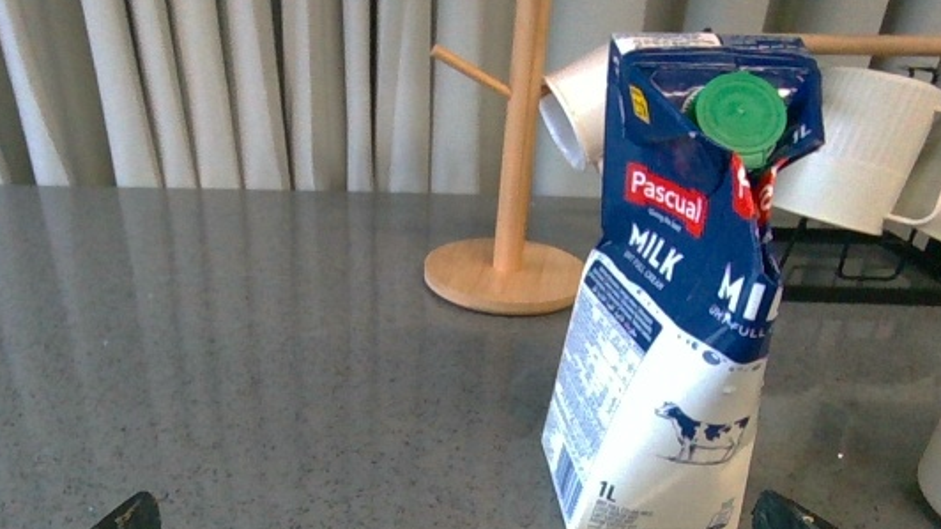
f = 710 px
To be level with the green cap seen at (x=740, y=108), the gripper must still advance 6.4 in.
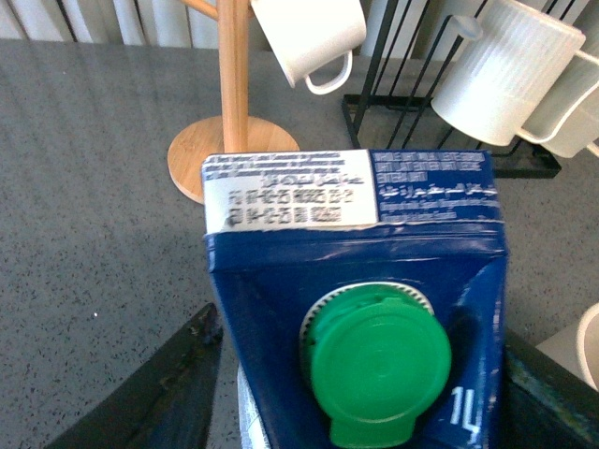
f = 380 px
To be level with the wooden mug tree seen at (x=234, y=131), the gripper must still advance 10.0 in.
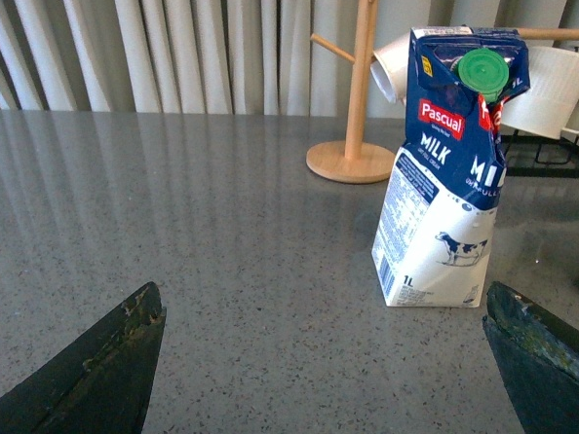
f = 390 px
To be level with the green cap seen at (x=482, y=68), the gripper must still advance 6.3 in.
